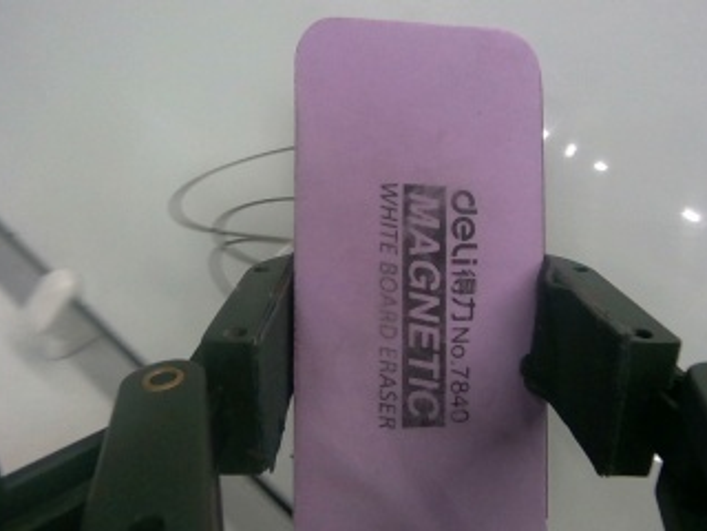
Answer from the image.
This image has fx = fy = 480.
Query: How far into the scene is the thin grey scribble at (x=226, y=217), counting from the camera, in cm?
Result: 14.6 cm.
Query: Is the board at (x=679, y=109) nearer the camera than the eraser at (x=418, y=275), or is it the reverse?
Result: The eraser.
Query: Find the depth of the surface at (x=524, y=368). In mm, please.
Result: 89 mm.
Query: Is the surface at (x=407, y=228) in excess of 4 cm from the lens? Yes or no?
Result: Yes.
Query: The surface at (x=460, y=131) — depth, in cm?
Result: 8.9 cm.
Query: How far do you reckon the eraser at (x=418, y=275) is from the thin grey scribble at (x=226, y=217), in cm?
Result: 7.9 cm.
